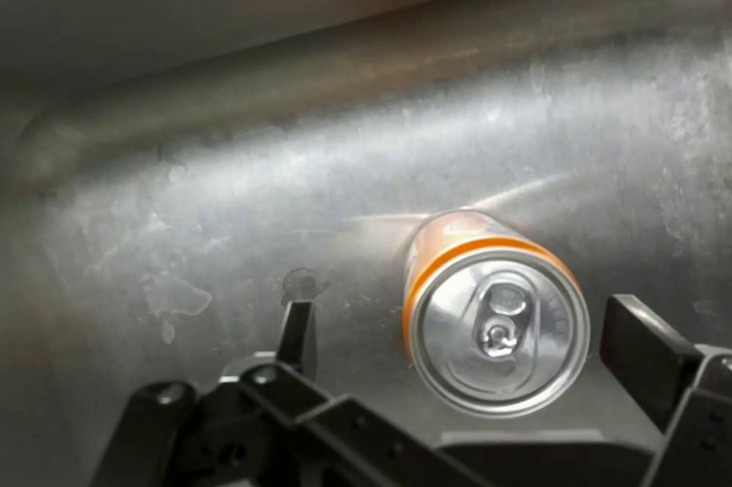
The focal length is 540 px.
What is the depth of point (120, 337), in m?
0.281
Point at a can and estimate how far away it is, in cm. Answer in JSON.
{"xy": [495, 309], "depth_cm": 16.2}
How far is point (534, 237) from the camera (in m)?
0.257
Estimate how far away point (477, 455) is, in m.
0.090
